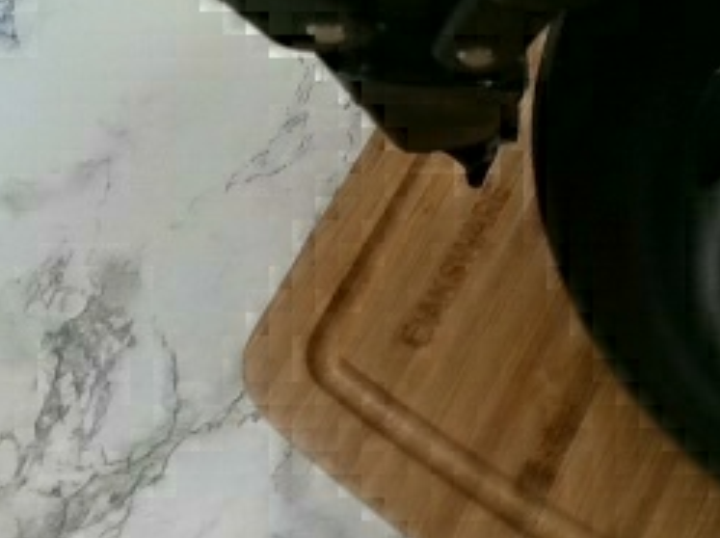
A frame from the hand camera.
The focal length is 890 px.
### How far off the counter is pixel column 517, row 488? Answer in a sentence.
Relative to the counter, the height of pixel column 517, row 488 is 0.7 in.

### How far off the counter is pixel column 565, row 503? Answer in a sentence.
Relative to the counter, the height of pixel column 565, row 503 is 0.7 in.

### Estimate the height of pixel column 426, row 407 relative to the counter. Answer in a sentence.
Pixel column 426, row 407 is 0.8 in above the counter.

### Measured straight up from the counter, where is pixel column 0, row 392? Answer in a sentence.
Measured up from the counter, pixel column 0, row 392 is at 0.0 in.

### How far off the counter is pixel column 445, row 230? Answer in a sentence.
Relative to the counter, the height of pixel column 445, row 230 is 0.8 in.

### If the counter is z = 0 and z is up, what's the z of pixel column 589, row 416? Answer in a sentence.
Pixel column 589, row 416 is 0.7 in above the counter.

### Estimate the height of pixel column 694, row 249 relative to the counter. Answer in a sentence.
Relative to the counter, the height of pixel column 694, row 249 is 0.9 in.

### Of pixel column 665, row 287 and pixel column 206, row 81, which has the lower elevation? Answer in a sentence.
The one that's lower is pixel column 206, row 81.

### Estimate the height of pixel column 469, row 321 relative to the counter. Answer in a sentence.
Measured up from the counter, pixel column 469, row 321 is at 0.8 in.

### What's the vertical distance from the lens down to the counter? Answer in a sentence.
The lens's height over the counter is 8.6 in.

